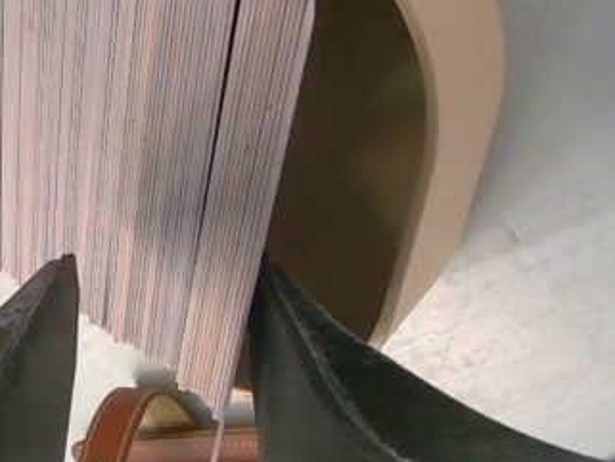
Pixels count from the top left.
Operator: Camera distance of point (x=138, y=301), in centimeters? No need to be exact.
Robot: 15cm.
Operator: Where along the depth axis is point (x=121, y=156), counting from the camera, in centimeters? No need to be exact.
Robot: 14cm.
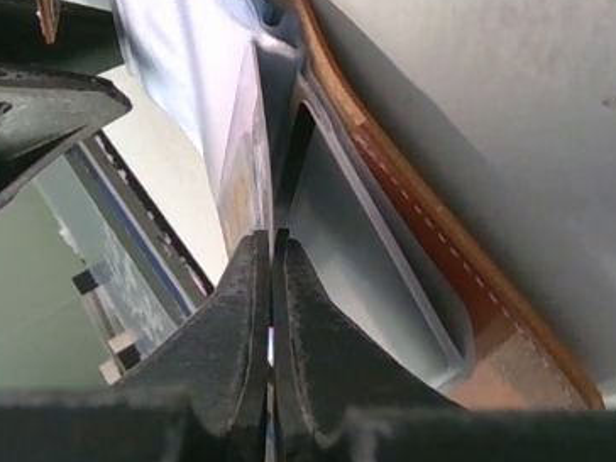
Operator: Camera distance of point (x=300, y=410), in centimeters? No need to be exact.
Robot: 7cm.
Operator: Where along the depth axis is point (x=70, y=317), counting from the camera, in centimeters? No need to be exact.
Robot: 166cm.
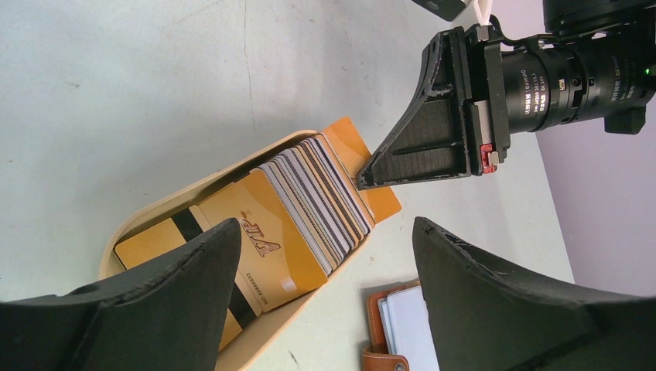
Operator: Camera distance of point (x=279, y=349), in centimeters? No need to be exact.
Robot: 24cm.
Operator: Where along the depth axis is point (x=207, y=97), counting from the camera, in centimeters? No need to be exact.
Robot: 26cm.
